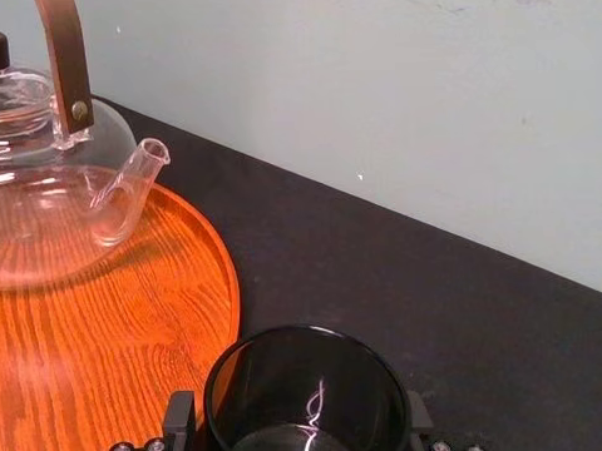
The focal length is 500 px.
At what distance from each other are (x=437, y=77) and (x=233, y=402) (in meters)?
0.255

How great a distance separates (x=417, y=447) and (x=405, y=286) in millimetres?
155

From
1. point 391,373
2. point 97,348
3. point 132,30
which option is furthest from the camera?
point 132,30

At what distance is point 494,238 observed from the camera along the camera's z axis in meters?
0.353

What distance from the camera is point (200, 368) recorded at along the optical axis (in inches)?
8.90

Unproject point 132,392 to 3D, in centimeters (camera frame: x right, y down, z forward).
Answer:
(-7.5, 7.4, 21.1)

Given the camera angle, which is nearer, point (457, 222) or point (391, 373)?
point (391, 373)

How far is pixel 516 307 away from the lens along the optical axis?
29.4 cm

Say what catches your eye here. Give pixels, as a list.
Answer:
- glass (306, 407)

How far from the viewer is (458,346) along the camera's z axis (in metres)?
0.260

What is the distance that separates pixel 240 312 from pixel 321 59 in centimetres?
21.3

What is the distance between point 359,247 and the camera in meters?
0.334

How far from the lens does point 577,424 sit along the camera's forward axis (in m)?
0.224

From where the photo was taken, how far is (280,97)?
1.366 feet

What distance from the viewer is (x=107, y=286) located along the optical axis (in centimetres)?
27.1

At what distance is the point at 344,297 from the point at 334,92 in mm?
174

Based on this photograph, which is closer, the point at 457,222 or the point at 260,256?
the point at 260,256

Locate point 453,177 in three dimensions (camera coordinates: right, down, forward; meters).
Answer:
(0.107, -0.033, 0.355)
